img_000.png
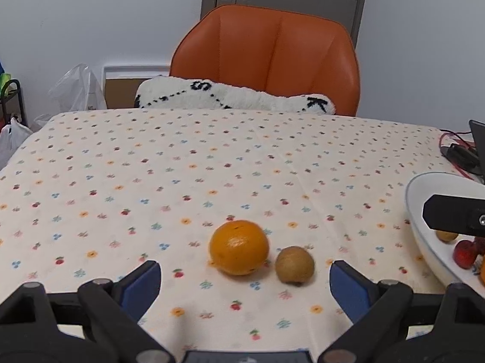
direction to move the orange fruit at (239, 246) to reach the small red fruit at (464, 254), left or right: right
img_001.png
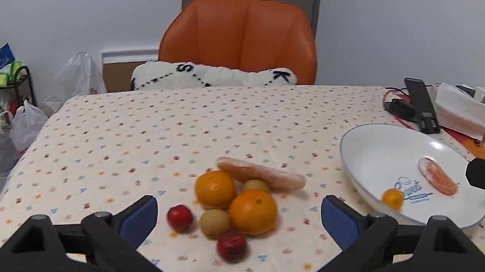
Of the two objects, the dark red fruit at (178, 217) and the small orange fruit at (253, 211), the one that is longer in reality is the small orange fruit.
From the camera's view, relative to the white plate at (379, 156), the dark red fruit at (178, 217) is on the left.
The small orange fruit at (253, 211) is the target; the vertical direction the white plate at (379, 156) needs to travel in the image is down.
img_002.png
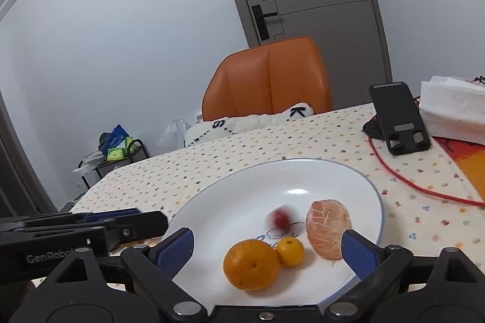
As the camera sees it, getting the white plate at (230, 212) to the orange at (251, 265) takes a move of 30mm right, 23mm down and 108mm back.
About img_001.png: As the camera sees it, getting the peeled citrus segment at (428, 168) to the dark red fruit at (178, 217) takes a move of 298mm left, 25mm down and 81mm back.
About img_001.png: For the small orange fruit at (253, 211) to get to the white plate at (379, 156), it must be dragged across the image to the right.
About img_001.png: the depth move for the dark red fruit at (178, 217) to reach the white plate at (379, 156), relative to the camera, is farther
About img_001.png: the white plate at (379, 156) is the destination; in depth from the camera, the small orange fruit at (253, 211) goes farther
